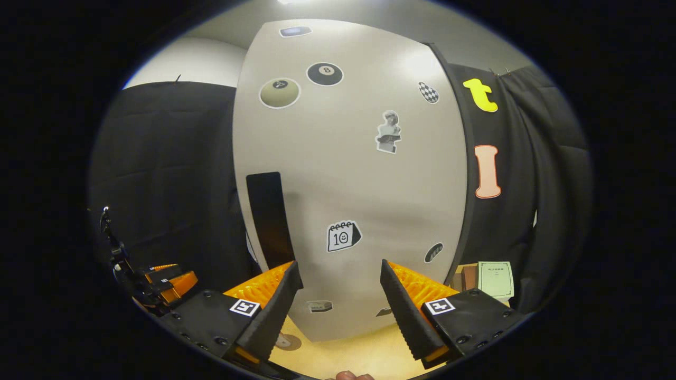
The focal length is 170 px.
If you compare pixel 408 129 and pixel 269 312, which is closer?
pixel 269 312

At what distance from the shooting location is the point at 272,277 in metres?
0.112

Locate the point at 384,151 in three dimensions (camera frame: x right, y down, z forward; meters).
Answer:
(0.045, -0.048, 0.158)

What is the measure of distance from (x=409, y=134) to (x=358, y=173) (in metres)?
0.078

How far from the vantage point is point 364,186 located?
16.0 cm

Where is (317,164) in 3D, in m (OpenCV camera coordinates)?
(-0.019, -0.029, 0.144)

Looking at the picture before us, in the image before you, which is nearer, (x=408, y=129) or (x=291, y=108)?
(x=291, y=108)

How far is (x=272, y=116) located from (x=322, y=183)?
0.275 ft

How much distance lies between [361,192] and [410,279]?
0.325 feet

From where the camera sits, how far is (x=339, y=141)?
0.145 metres

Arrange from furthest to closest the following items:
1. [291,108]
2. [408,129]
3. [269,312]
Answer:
[408,129], [291,108], [269,312]

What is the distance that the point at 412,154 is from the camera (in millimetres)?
168

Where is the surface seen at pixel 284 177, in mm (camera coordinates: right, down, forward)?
(-46, -16, 139)

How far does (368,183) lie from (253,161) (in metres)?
0.109

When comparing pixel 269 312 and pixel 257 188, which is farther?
pixel 257 188

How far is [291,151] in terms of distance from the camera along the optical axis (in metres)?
0.137

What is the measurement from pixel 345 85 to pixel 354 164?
0.304ft

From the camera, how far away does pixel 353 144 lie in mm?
149

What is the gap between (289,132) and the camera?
13.3cm

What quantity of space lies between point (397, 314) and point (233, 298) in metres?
0.107

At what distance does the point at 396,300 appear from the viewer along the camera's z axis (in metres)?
0.094

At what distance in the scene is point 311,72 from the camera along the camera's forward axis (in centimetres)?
12.3

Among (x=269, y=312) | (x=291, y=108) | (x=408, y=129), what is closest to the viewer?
(x=269, y=312)
